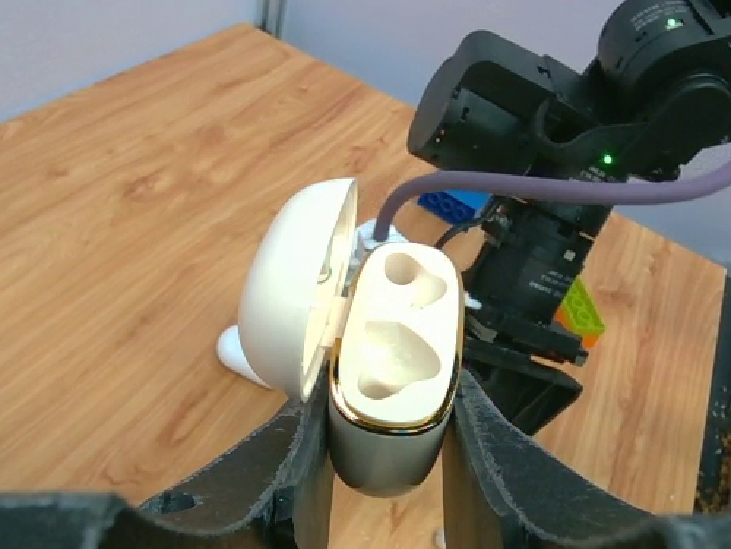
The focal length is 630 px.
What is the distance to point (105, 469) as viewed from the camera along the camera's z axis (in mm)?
405

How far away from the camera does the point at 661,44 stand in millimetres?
280

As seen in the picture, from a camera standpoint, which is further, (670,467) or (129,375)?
(670,467)

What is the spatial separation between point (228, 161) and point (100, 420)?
31.7cm

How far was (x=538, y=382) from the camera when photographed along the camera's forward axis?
35.8cm

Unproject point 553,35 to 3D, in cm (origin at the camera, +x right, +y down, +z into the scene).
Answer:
(22.4, -28.3, 75.2)

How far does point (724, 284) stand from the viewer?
741mm

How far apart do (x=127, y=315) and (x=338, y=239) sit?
418mm

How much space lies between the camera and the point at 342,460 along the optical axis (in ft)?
0.366

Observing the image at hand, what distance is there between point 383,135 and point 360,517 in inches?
18.88

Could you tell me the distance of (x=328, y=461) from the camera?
11.4 centimetres

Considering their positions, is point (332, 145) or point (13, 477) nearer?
point (13, 477)

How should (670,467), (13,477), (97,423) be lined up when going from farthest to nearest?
(670,467) → (97,423) → (13,477)

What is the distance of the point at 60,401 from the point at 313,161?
368 millimetres

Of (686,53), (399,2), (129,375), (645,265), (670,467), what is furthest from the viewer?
(399,2)

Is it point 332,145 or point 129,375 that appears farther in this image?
point 332,145

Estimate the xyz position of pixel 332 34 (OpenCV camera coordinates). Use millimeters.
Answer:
(-44, -332, 897)

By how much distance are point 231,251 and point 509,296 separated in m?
0.299

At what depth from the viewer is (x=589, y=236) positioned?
0.350 meters

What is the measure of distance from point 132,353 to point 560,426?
0.342 m

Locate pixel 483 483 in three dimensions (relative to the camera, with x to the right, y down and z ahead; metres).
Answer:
(0.016, 0.028, 0.083)

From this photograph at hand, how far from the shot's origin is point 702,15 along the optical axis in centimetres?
28.3

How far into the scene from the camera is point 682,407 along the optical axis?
55.8 centimetres
